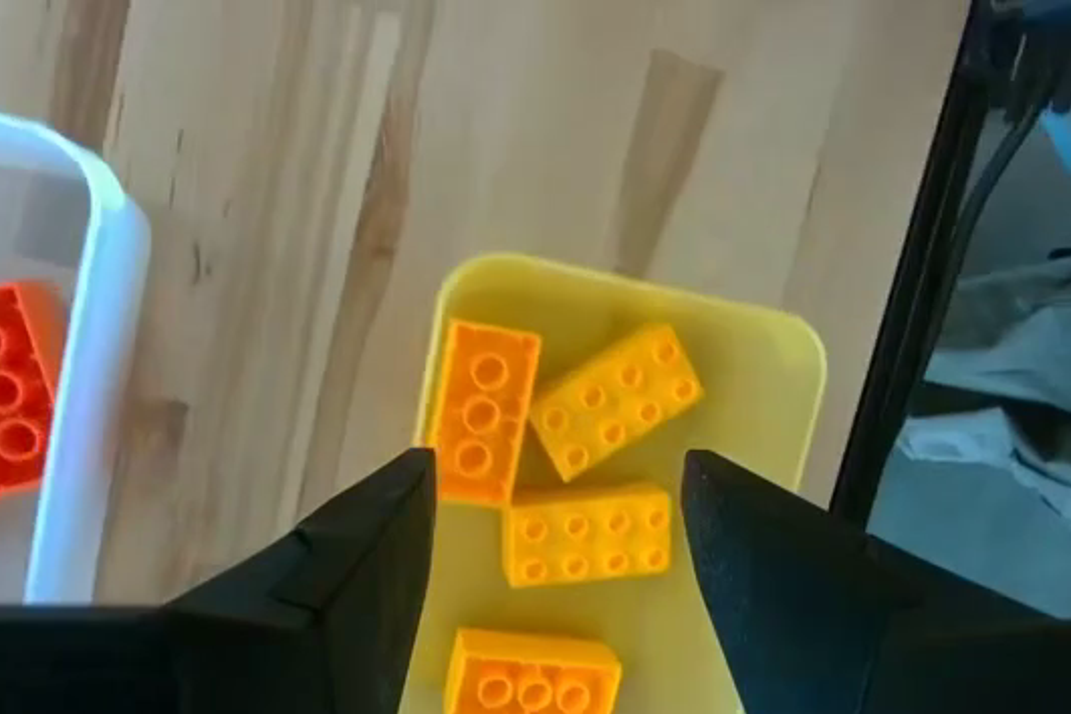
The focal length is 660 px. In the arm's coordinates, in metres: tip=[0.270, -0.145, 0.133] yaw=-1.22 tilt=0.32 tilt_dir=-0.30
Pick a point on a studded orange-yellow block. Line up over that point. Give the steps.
Studded orange-yellow block: pixel (491, 353)
Going straight down, the gripper lands at: (473, 391)
Offset right in the image ≈ 0.007 m
Offset up in the image ≈ 0.013 m
Image right, in the arm's axes = (cos(yaw), sin(yaw)) = (cos(-1.22), sin(-1.22)) = (0.344, -0.939)
Image up, in the arm's axes = (-sin(yaw), cos(yaw)) = (0.939, 0.344)
Move = offset right × image right + offset up × image up = 0.007 × (0.344, -0.939) + 0.013 × (0.939, 0.344) = (0.015, -0.002) m
New position = tip + move = (0.270, -0.145) + (0.015, -0.002) = (0.285, -0.147) m
Distance to move = √(0.015² + (-0.002)²) = 0.015 m
Lined up already (within 0.02 m)? 0.015 < 0.02, so yes
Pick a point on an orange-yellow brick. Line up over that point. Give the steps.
Orange-yellow brick: pixel (579, 535)
Going straight down, the gripper lands at: (473, 391)
Offset right in the image ≈ 0.041 m
Offset up in the image ≈ -0.057 m
Image right, in the arm's axes = (cos(yaw), sin(yaw)) = (cos(-1.22), sin(-1.22)) = (0.344, -0.939)
Image up, in the arm's axes = (-sin(yaw), cos(yaw)) = (0.939, 0.344)
Move = offset right × image right + offset up × image up = 0.041 × (0.344, -0.939) + (-0.057) × (0.939, 0.344) = (-0.039, -0.058) m
New position = tip + move = (0.270, -0.145) + (-0.039, -0.058) = (0.231, -0.203) m
Distance to move = √((-0.039)² + (-0.058)²) = 0.070 m
Lined up already (within 0.02 m)? 0.070 ≥ 0.02, so no
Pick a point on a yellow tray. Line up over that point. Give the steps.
Yellow tray: pixel (755, 349)
Going straight down, the gripper lands at: (473, 391)
Offset right in the image ≈ 0.104 m
Offset up in the image ≈ 0.013 m
Image right, in the arm's axes = (cos(yaw), sin(yaw)) = (cos(-1.22), sin(-1.22)) = (0.344, -0.939)
Image up, in the arm's axes = (-sin(yaw), cos(yaw)) = (0.939, 0.344)
Move = offset right × image right + offset up × image up = 0.104 × (0.344, -0.939) + 0.013 × (0.939, 0.344) = (0.048, -0.093) m
New position = tip + move = (0.270, -0.145) + (0.048, -0.093) = (0.318, -0.238) m
Distance to move = √(0.048² + (-0.093)²) = 0.105 m
Lined up already (within 0.02 m)? 0.105 ≥ 0.02, so no
